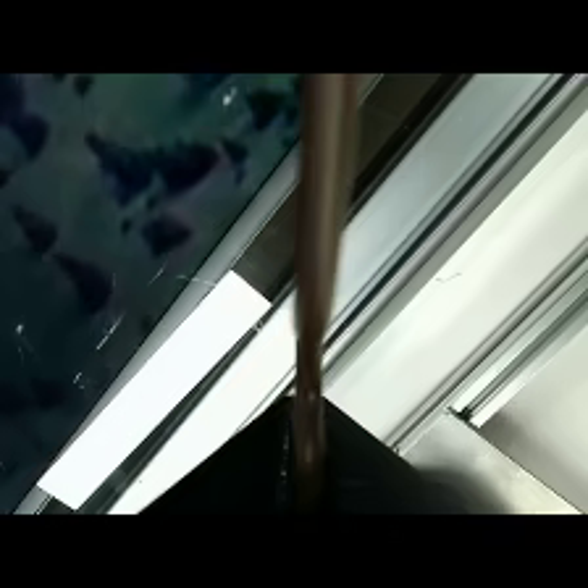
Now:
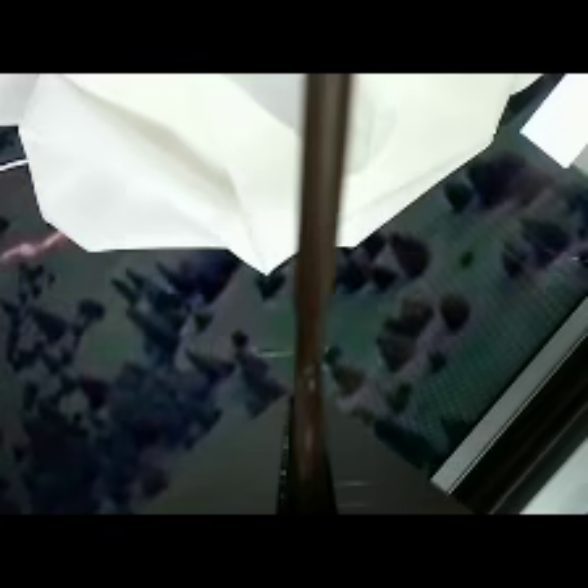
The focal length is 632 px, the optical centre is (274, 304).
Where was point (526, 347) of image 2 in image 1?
out of view
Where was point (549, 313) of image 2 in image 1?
out of view
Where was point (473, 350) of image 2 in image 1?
out of view
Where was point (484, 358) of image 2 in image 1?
out of view
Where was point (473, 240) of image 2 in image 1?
out of view
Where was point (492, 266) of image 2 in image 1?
out of view
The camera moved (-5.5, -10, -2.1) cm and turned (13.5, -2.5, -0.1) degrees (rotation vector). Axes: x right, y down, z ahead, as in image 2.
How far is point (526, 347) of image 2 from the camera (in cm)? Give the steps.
In image 1: out of view, so can't triangulate
Depth by eye ≈ 29.3 cm
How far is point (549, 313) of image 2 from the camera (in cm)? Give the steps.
In image 1: out of view, so can't triangulate
Depth by eye ≈ 28.9 cm
